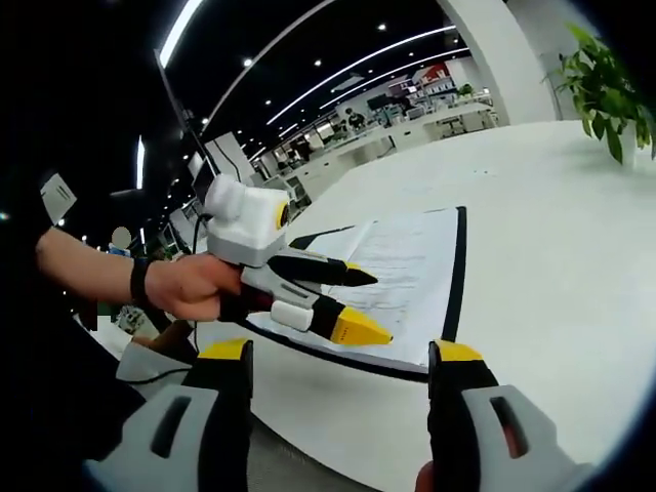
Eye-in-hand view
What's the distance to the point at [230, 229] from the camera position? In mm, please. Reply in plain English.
The point at [230, 229] sits 169mm from the camera.

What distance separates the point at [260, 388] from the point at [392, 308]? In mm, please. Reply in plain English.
Taking depth into account, the point at [260, 388] and the point at [392, 308] are 212mm apart.

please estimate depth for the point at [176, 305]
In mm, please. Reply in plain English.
Seen from the camera, the point at [176, 305] lies at a depth of 178mm.

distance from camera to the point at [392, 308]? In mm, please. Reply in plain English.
Seen from the camera, the point at [392, 308] lies at a depth of 248mm.

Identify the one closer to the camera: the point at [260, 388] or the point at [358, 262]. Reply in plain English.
Of the point at [358, 262] and the point at [260, 388], the one nearer the lens is the point at [260, 388].

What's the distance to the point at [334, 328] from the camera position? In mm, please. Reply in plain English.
From the look of it, the point at [334, 328] is 166mm from the camera.

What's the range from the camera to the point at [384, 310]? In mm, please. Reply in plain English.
In camera coordinates, the point at [384, 310] has a depth of 252mm.

